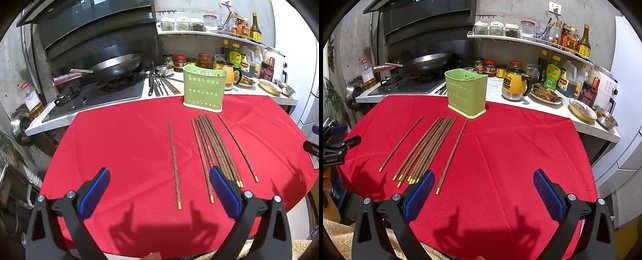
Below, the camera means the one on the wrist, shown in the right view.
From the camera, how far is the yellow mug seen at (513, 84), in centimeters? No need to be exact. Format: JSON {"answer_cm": 45}
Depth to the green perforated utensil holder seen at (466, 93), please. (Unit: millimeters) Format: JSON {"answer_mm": 343}
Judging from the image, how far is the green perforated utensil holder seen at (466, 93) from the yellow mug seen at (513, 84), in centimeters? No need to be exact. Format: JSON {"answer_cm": 22}
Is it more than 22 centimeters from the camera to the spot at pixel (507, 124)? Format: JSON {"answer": true}
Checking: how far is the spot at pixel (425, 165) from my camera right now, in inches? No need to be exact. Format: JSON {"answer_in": 10}
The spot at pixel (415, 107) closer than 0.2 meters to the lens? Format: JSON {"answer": false}
